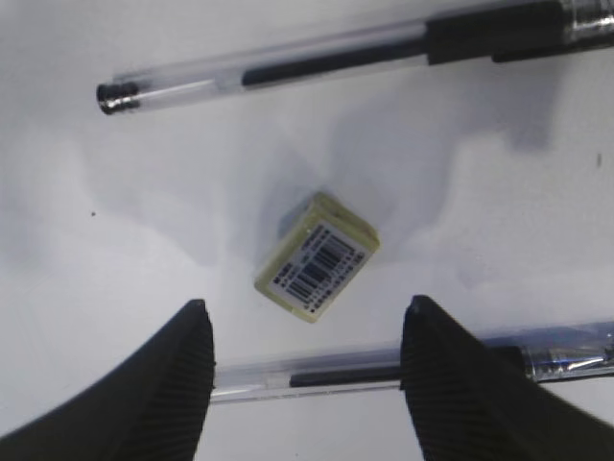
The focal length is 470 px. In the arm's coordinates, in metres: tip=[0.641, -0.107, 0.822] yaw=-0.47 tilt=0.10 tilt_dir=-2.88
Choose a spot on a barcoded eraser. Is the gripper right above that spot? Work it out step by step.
Barcoded eraser: pixel (318, 255)
Spot straight below the gripper: (307, 281)
Error right in the image ~ 0.003 m
Error up in the image ~ 0.008 m
Image right, in the arm's axes = (cos(yaw), sin(yaw)) = (cos(-0.47), sin(-0.47)) = (0.892, -0.453)
Image up, in the arm's axes = (-sin(yaw), cos(yaw)) = (0.453, 0.892)
Move = error right * image right + error up * image up = 0.003 * (0.892, -0.453) + 0.008 * (0.453, 0.892) = (0.006, 0.006) m
Goal = tip + move = (0.641, -0.107) + (0.006, 0.006) = (0.647, -0.101) m
Distance to move = sqrt(0.006**2 + 0.006**2) = 0.008 m
Lined up (within 0.02 m)? 0.008 < 0.02, so yes
